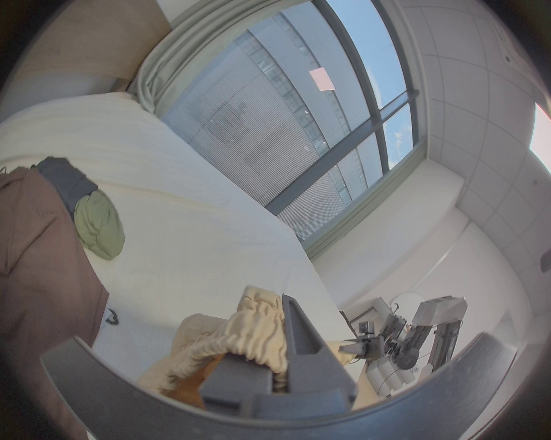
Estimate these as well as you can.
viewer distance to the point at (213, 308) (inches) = 12
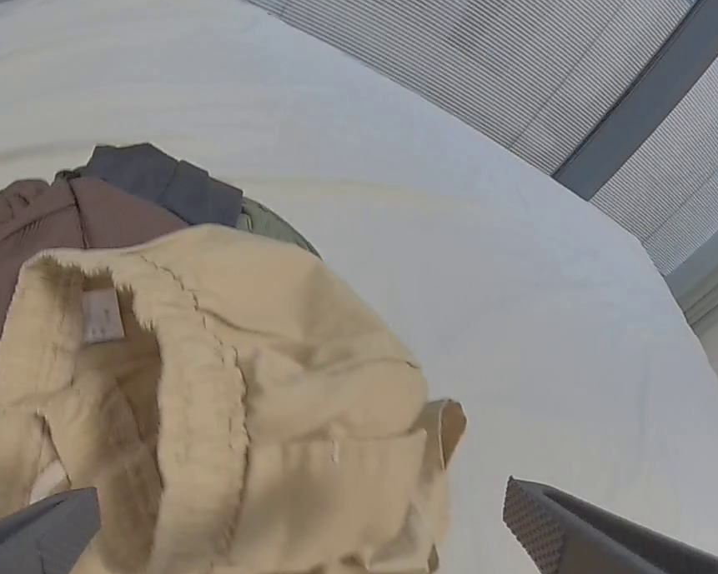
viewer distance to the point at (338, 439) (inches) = 6
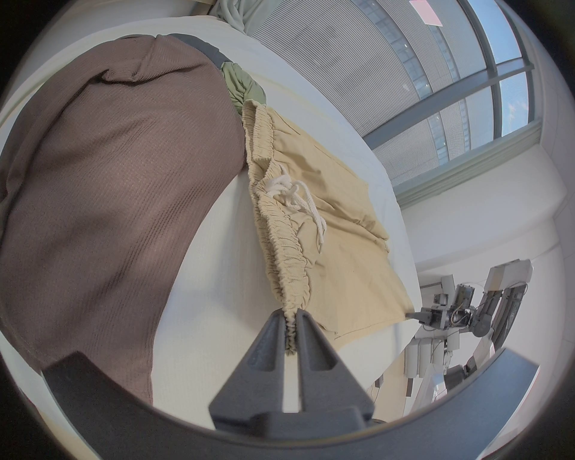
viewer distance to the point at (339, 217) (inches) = 10
